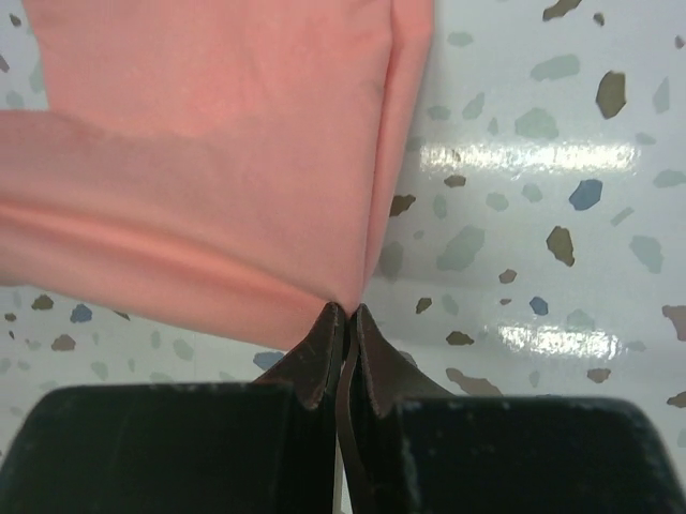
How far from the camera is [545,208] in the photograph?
200mm

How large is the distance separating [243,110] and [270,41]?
3.9cm

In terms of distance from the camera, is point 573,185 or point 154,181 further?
point 154,181

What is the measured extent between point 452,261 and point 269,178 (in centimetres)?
10.8

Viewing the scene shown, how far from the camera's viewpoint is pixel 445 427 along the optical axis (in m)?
0.032

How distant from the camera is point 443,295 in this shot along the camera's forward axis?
0.706ft

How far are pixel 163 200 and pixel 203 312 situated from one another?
6.7 cm

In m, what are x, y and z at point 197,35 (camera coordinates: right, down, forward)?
(-0.086, -0.127, 0.233)

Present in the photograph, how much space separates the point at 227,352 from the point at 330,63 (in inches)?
6.76

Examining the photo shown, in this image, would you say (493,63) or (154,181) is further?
(154,181)

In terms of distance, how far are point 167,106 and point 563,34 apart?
21.1 cm

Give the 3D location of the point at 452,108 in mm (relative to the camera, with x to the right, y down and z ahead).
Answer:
(50, -76, 206)

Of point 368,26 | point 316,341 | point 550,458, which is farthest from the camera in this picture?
point 368,26

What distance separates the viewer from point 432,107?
0.208m

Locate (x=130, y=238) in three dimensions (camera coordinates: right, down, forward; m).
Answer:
(-0.128, -0.015, 0.242)

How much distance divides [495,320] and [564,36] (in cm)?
13.6

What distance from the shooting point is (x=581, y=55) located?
0.190 meters

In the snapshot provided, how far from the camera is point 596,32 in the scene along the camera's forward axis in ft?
0.617

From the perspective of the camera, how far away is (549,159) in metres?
0.198

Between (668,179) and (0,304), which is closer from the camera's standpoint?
(668,179)

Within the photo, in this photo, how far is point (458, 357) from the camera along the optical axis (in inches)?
8.51

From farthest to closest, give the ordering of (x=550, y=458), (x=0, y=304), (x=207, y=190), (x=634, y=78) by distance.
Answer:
(x=0, y=304), (x=207, y=190), (x=634, y=78), (x=550, y=458)

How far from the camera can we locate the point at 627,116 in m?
0.188

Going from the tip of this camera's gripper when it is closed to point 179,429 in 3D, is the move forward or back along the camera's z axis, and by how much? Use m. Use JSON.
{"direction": "back", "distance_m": 0.118}

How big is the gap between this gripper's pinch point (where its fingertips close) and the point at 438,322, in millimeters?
83

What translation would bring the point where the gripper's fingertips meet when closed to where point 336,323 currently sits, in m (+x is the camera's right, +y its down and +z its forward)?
(-0.003, -0.001, -0.030)

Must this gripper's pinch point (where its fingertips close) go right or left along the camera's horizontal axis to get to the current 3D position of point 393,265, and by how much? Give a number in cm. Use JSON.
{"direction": "right", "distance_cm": 2.3}
